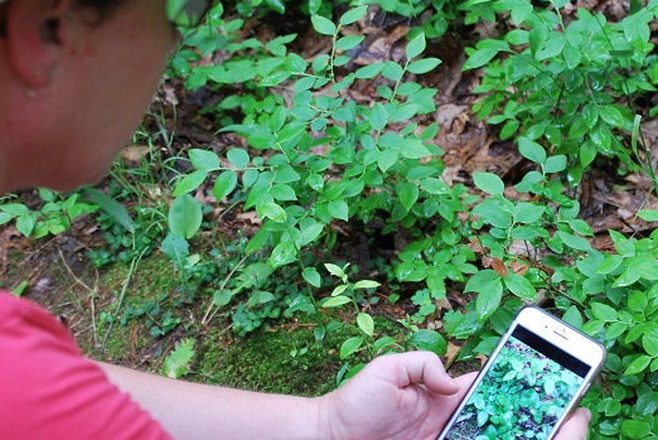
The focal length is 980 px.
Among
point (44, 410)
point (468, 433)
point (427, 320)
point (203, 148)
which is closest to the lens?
point (44, 410)

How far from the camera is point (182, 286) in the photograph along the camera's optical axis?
323 centimetres

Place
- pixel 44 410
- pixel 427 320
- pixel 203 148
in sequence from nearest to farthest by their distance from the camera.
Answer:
pixel 44 410
pixel 427 320
pixel 203 148

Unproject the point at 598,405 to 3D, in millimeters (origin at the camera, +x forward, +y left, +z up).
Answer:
(2382, -668, -460)

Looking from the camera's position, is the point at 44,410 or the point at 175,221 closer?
the point at 44,410

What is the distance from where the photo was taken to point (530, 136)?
3.14 metres

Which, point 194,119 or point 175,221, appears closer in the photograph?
point 175,221

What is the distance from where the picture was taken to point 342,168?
3.34 m

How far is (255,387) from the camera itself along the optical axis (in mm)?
2888

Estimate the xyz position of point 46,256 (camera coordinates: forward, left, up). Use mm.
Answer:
(3637, 1021, -133)

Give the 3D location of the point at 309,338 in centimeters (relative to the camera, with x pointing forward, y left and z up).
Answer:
(294, 6, -35)

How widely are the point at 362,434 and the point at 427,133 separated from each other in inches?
50.1

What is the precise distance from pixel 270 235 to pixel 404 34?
4.73 ft

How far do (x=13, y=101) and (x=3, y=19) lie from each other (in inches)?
6.0

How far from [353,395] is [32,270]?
196 cm

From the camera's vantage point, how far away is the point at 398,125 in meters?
3.62

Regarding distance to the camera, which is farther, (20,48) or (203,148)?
(203,148)

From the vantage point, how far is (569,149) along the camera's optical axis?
319cm

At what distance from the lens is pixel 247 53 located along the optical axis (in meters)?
4.11

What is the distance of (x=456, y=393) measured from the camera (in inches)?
83.3

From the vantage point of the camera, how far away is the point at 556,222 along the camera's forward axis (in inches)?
103

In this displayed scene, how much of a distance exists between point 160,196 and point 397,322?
1.17m

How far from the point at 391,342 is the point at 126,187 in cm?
156
